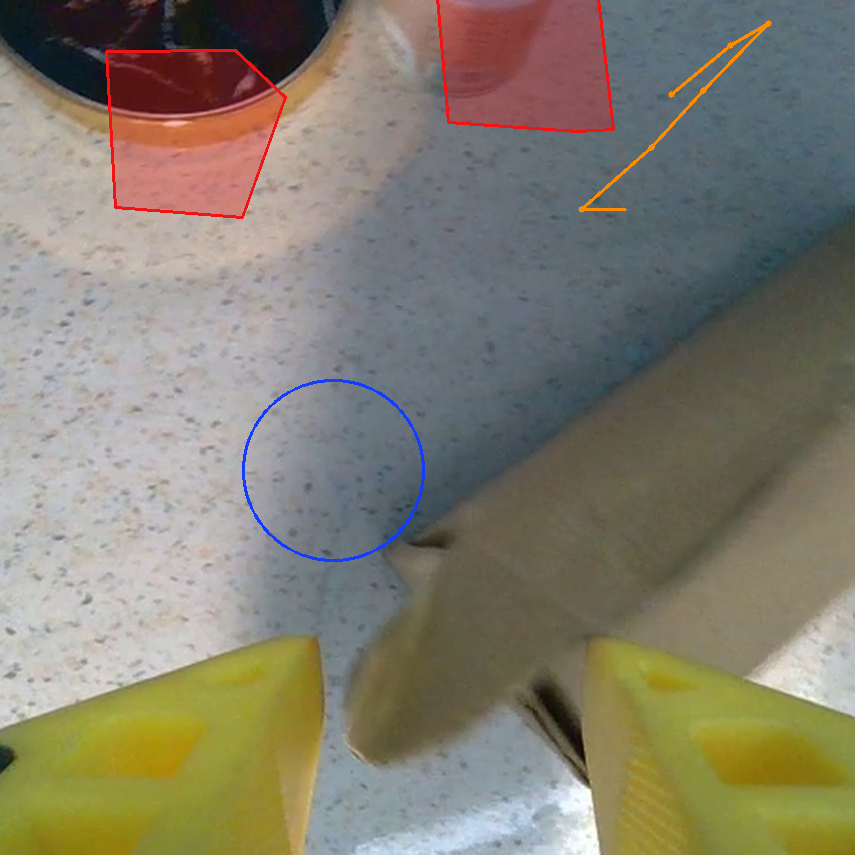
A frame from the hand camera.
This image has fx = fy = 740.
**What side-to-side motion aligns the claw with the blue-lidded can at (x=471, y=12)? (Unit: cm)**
0.5 cm right

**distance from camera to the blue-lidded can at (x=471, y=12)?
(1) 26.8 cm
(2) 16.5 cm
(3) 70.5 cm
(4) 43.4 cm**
1

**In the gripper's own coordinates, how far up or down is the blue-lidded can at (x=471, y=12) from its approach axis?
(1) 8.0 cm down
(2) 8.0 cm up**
2

